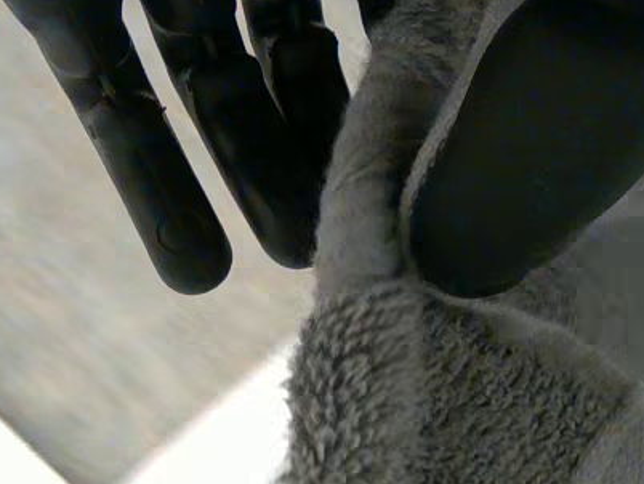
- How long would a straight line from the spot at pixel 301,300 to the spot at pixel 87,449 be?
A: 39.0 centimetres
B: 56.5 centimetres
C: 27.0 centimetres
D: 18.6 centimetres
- C
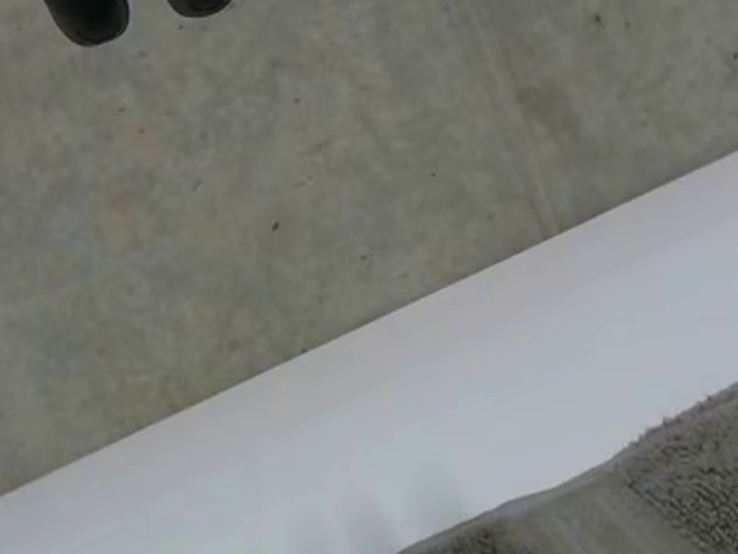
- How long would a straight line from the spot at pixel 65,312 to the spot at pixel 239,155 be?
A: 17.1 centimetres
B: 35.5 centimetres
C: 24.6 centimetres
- A
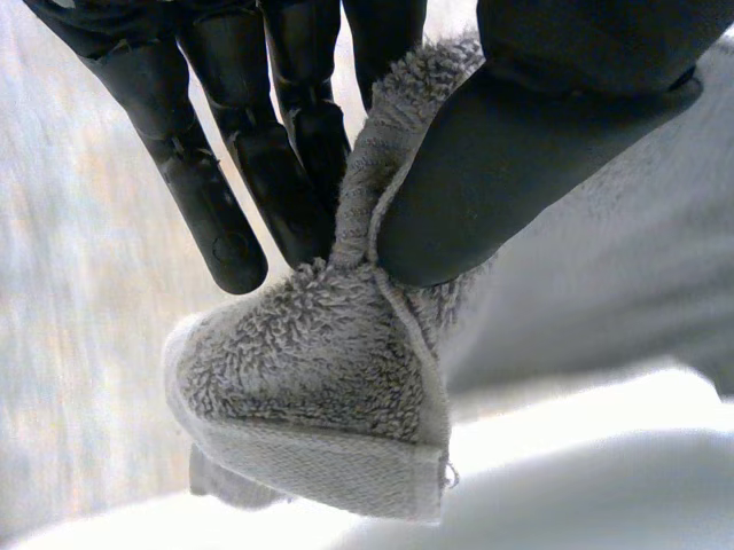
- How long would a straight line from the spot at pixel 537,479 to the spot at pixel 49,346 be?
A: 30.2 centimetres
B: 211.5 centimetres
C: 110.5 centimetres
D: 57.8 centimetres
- D
